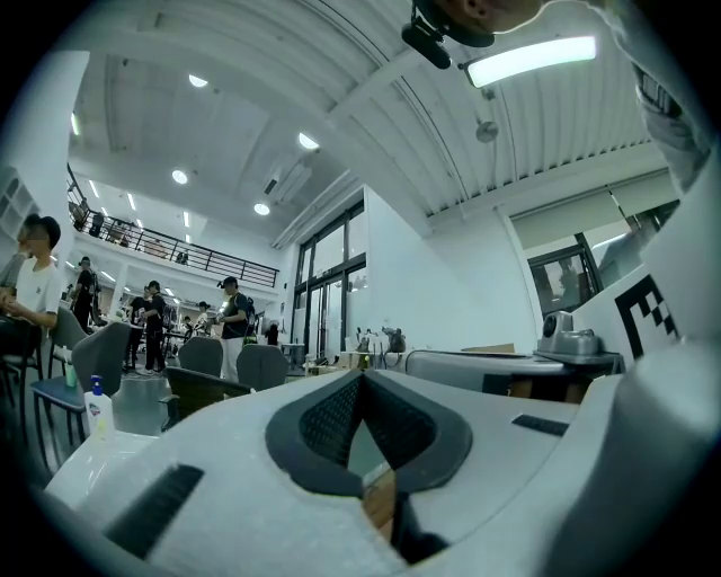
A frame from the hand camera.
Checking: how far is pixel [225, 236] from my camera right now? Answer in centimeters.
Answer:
512.8 centimeters
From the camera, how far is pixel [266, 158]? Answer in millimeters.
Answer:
3739 millimeters
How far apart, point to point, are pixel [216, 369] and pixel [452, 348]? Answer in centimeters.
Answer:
258.9 centimeters
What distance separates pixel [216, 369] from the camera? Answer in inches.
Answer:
48.6 inches
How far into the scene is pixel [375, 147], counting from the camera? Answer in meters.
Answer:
1.402 meters
